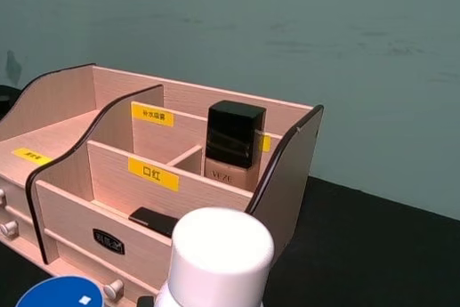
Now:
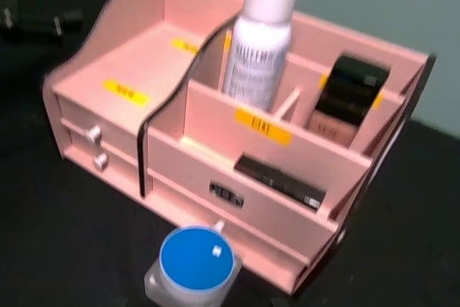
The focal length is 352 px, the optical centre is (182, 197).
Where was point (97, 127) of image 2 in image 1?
[0, 190]
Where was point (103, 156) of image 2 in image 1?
[12, 222]
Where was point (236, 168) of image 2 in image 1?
[129, 219]
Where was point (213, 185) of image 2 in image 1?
[95, 234]
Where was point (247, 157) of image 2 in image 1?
[146, 208]
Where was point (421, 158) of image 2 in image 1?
[360, 222]
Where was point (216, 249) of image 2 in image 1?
[85, 298]
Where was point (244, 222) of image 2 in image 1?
[133, 276]
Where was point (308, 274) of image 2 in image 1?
out of view
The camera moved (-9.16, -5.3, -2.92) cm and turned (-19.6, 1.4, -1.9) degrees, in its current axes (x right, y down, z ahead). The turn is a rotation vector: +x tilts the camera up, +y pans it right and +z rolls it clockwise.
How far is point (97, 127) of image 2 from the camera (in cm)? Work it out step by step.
In image 1: (0, 190)
Lens distortion: small
With the camera's turn undone = (0, 190) rotated by (19.6, -1.4, 1.9) degrees = (-22, 56)
Disparity in x = -22 − 97 = -119 px
Pixels from centre = -22 − 182 = -204 px
Depth = (focal length × move right − pixels from centre × move ahead) ÷ disparity = (352 × (-9.16) − (-204) × (-2.92)) ÷ (-119) = (-3224.32 − 595.68) ÷ (-119) = -3820 ÷ (-119) = 32.1 cm
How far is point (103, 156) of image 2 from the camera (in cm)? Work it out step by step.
In image 1: (12, 222)
Lens distortion: small
With the camera's turn undone = (12, 222) rotated by (19.6, -1.4, 1.9) degrees = (-4, 92)
Disparity in x = -4 − 103 = -107 px
Pixels from centre = -4 − 182 = -186 px
Depth = (focal length × move right − pixels from centre × move ahead) ÷ disparity = (352 × (-9.16) − (-186) × (-2.92)) ÷ (-107) = (-3224.32 − 543.12) ÷ (-107) = -3767.44 ÷ (-107) = 35.2 cm
